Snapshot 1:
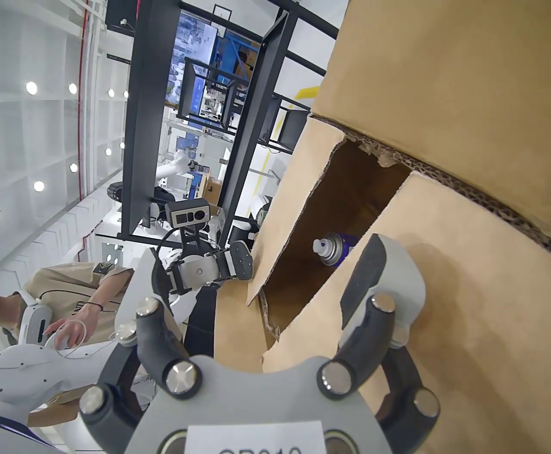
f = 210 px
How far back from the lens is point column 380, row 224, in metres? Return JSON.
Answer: {"estimate_m": 0.129}
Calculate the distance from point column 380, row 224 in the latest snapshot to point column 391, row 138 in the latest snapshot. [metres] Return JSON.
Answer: {"estimate_m": 0.060}
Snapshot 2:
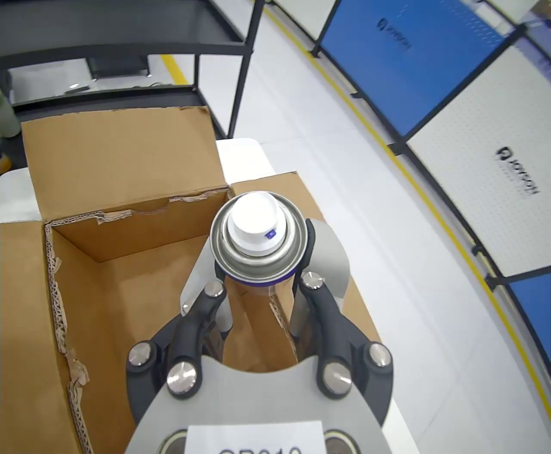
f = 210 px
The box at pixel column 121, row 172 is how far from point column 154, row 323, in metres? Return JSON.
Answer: {"estimate_m": 0.249}
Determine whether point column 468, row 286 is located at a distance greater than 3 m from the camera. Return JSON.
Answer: {"estimate": false}
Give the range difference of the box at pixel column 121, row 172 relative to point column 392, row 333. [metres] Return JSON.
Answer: {"estimate_m": -0.941}
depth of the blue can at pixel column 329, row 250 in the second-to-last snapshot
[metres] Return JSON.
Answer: {"estimate_m": 0.251}
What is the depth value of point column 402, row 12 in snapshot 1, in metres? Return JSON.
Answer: {"estimate_m": 0.134}
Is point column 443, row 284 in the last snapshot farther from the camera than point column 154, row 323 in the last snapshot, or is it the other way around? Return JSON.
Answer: {"estimate": "point column 443, row 284 in the last snapshot"}
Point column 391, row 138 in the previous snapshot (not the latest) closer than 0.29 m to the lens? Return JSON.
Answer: {"estimate": true}
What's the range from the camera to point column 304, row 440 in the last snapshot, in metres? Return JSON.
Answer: {"estimate_m": 0.048}
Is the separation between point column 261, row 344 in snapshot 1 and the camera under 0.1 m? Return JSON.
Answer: {"estimate": false}
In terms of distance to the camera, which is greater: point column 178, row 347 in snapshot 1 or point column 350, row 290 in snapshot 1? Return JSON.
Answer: {"estimate": "point column 350, row 290 in snapshot 1"}
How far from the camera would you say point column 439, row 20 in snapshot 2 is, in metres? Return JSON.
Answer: {"estimate_m": 1.347}
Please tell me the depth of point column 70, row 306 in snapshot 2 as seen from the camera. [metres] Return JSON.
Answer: {"estimate_m": 0.228}
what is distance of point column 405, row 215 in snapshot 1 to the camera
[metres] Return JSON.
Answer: {"estimate_m": 0.116}
